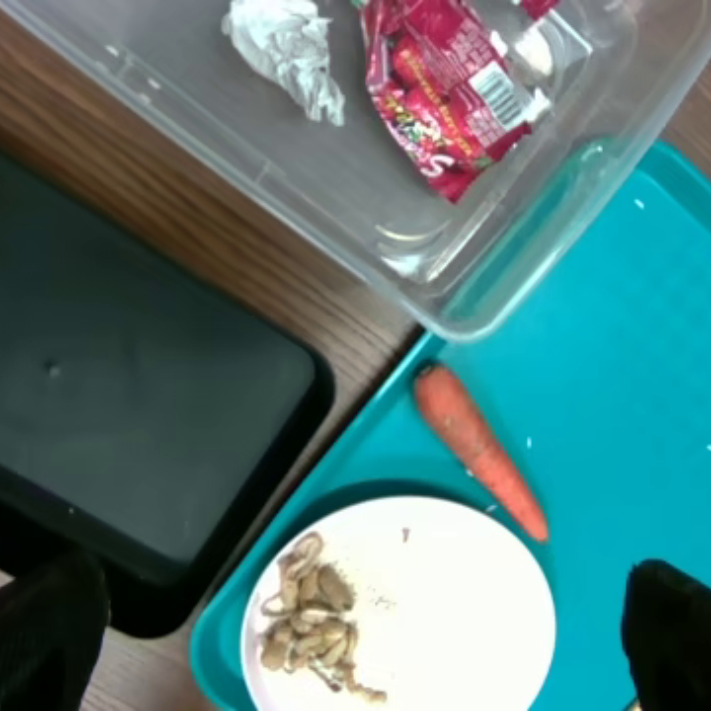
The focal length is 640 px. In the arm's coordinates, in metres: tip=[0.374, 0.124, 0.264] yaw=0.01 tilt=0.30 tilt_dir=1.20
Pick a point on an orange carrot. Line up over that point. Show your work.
Orange carrot: pixel (447, 405)
Spot straight below the gripper: (312, 330)
Offset right in the image: about 0.071 m
Offset up in the image: about -0.037 m
Image right, in the arm's axes = (cos(yaw), sin(yaw)) = (cos(0.01), sin(0.01)) = (1.000, 0.010)
Image up, in the arm's axes = (-sin(yaw), cos(yaw)) = (-0.010, 1.000)
Move = offset right * image right + offset up * image up = 0.071 * (1.000, 0.010) + (-0.037) * (-0.010, 1.000) = (0.071, -0.036) m
Target = tip + move = (0.374, 0.124) + (0.071, -0.036) = (0.445, 0.088) m
Distance to move = sqrt(0.071^2 + (-0.036)^2) = 0.080 m
Lined up already (within 0.02 m)? 0.080 >= 0.02, so no
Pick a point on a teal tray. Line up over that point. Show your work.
Teal tray: pixel (710, 417)
Spot straight below the gripper: (312, 330)
Offset right in the image: about 0.239 m
Offset up in the image: about -0.053 m
Image right, in the arm's axes = (cos(yaw), sin(yaw)) = (cos(0.01), sin(0.01)) = (1.000, 0.010)
Image up, in the arm's axes = (-sin(yaw), cos(yaw)) = (-0.010, 1.000)
Move = offset right * image right + offset up * image up = 0.239 * (1.000, 0.010) + (-0.053) * (-0.010, 1.000) = (0.240, -0.051) m
Target = tip + move = (0.374, 0.124) + (0.240, -0.051) = (0.614, 0.073) m
Distance to move = sqrt(0.240^2 + (-0.051)^2) = 0.245 m
Lined up already (within 0.02 m)? 0.245 >= 0.02, so no
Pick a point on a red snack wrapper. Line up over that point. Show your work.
Red snack wrapper: pixel (451, 101)
Spot straight below the gripper: (312, 330)
Offset right in the image: about 0.067 m
Offset up in the image: about 0.117 m
Image right, in the arm's axes = (cos(yaw), sin(yaw)) = (cos(0.01), sin(0.01)) = (1.000, 0.010)
Image up, in the arm's axes = (-sin(yaw), cos(yaw)) = (-0.010, 1.000)
Move = offset right * image right + offset up * image up = 0.067 * (1.000, 0.010) + 0.117 * (-0.010, 1.000) = (0.066, 0.118) m
Target = tip + move = (0.374, 0.124) + (0.066, 0.118) = (0.440, 0.242) m
Distance to move = sqrt(0.066^2 + 0.118^2) = 0.135 m
Lined up already (within 0.02 m)? 0.135 >= 0.02, so no
